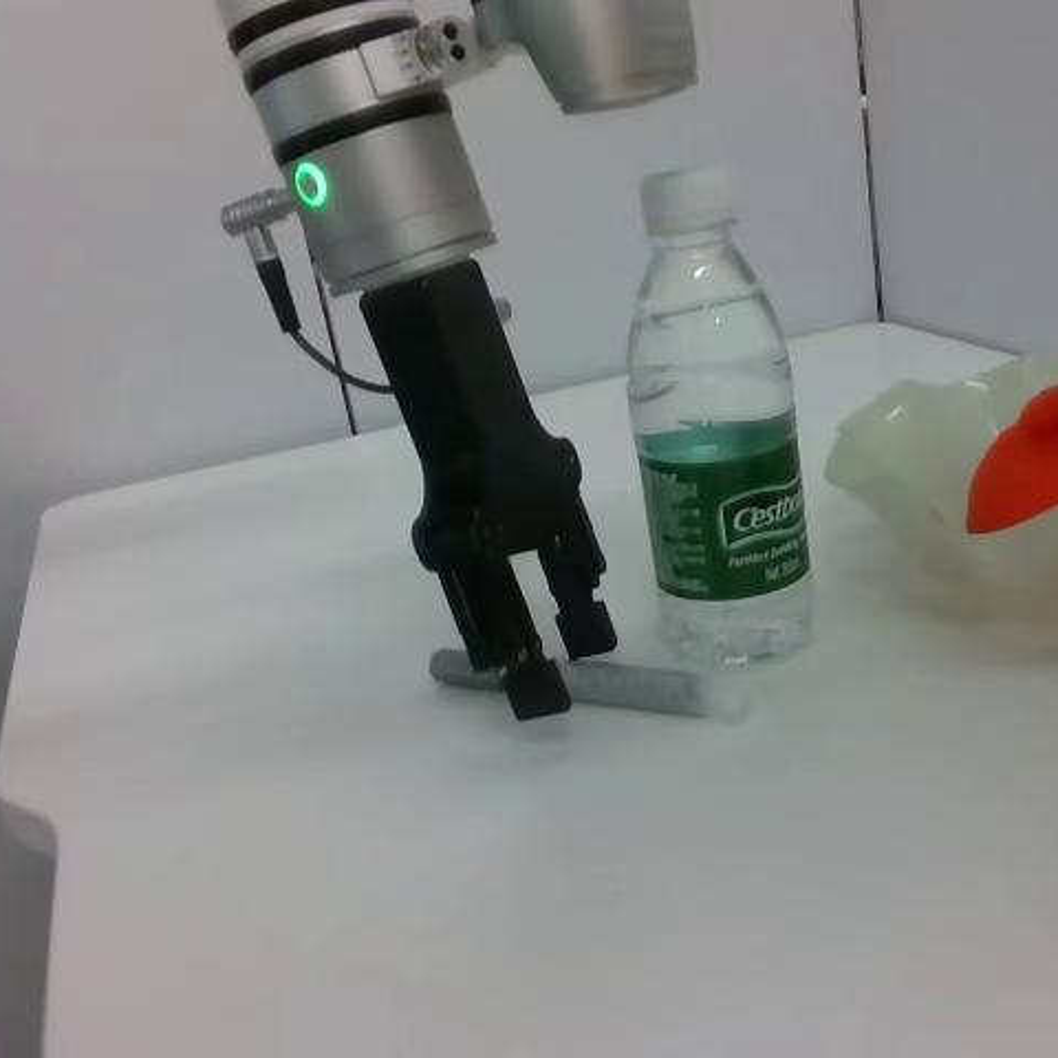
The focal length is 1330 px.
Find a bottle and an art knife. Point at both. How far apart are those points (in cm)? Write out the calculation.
Bottle: pixel (717, 430), depth ≈ 46.4 cm
Art knife: pixel (644, 686), depth ≈ 46.7 cm
Gap across the image ≈ 9.3 cm
Depth gap = 46.7 - 46.4 = 0.3 cm
Straight-line distance = sqrt(gap across the image^2 + depth gap^2) = sqrt(9.3^2 + 0.3^2) = 9.3 cm
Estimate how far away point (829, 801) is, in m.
0.402
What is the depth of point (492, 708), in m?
0.491
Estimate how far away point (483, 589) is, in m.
0.436
